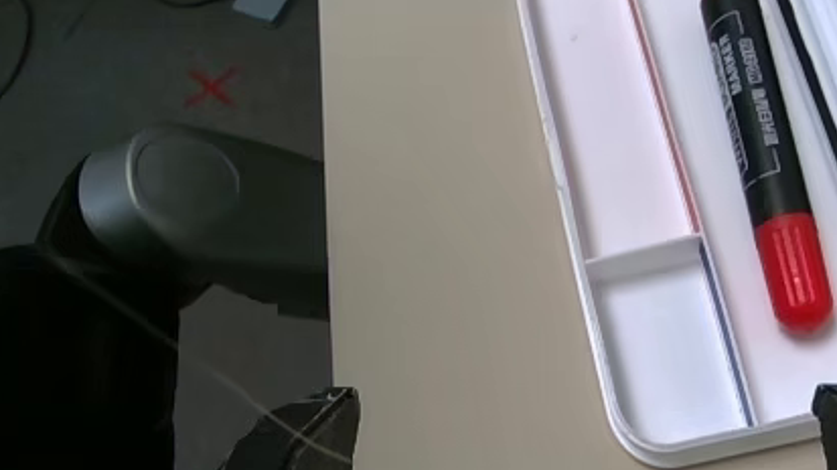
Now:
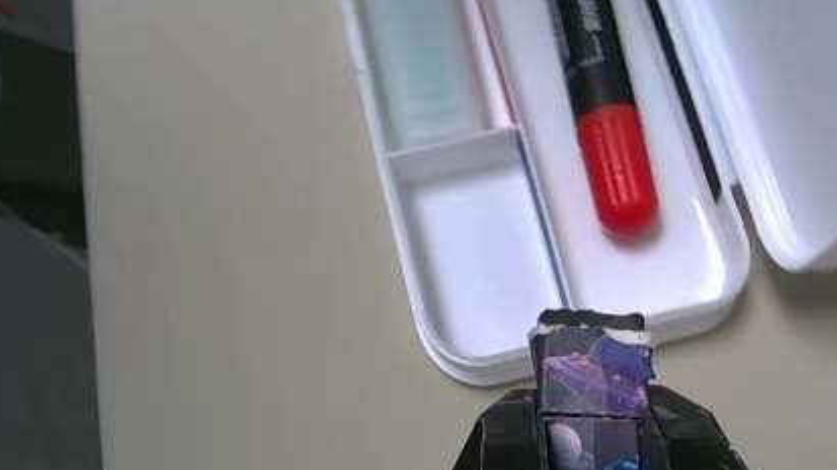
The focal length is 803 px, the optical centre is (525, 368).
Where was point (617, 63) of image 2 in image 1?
[793, 174]
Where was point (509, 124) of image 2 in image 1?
[692, 232]
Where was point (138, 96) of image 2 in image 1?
[374, 209]
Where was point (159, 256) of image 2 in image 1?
[388, 346]
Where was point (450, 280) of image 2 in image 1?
[638, 372]
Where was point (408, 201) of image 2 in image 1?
[600, 300]
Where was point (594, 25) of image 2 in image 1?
[772, 139]
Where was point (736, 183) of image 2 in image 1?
out of view
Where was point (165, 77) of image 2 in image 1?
[396, 194]
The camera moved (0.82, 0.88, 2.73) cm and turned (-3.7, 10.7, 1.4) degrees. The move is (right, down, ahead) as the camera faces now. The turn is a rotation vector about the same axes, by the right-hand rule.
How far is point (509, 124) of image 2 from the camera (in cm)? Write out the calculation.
In image 1: (692, 232)
Lens distortion: small
Corrected for the turn = (692, 232) rotated by (3.7, -10.7, -1.4) degrees = (537, 179)
Disparity in y = 179 - 124 = 55 px
Pixels from centre = 179 - 368 = -189 px
Depth = (focal length * move down - pixels from centre * move ahead) / disparity = (803 * 0.88 - (-189) * 2.73) / 55 = (706.64 - (-515.97)) / 55 = 1222.61 / 55 = 22.2 cm
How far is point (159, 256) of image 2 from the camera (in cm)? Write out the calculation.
In image 1: (388, 346)
Lens distortion: small
Corrected for the turn = (388, 346) rotated by (3.7, -10.7, -1.4) degrees = (225, 297)
Disparity in x = 225 - 159 = 66 px
Pixels from centre = 225 - 525 = -300 px
Depth = (focal length * move right - pixels from centre * move ahead) / disparity = (803 * 0.82 - (-300) * 2.73) / 66 = (658.46 - (-819)) / 66 = 1477.46 / 66 = 22.4 cm
